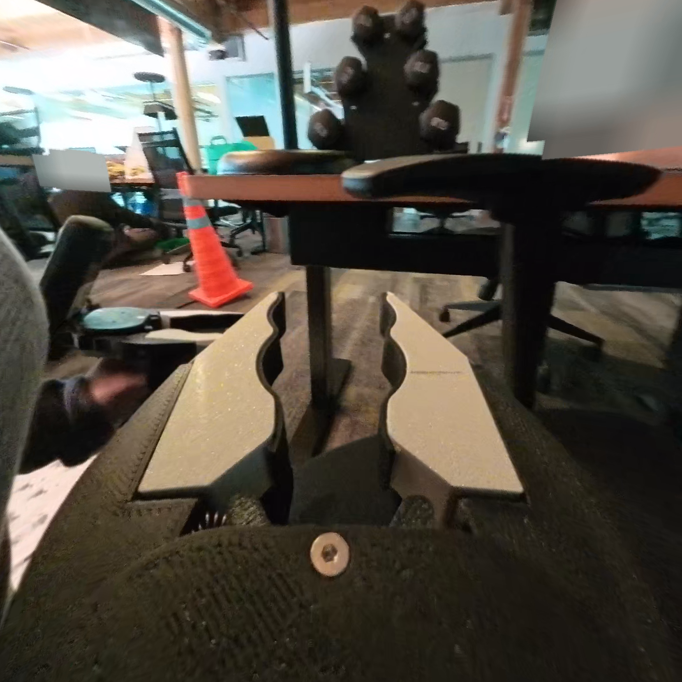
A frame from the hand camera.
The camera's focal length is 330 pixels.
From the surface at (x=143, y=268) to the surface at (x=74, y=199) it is 65.3 cm.
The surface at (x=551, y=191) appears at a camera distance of 23.5 cm.
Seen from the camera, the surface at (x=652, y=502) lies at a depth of 27.8 cm.
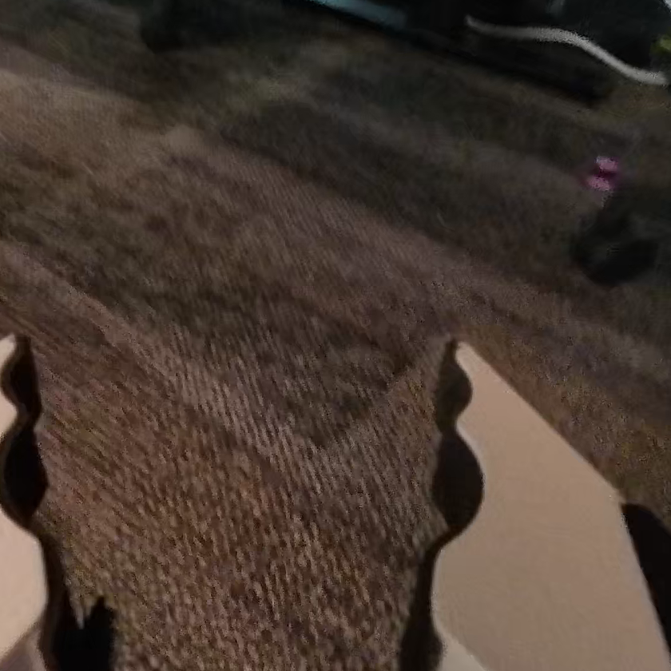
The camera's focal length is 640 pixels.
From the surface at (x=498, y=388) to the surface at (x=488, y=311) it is 50.8 cm.
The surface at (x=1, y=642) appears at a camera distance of 6.1 cm.
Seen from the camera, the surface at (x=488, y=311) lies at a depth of 61.5 cm.
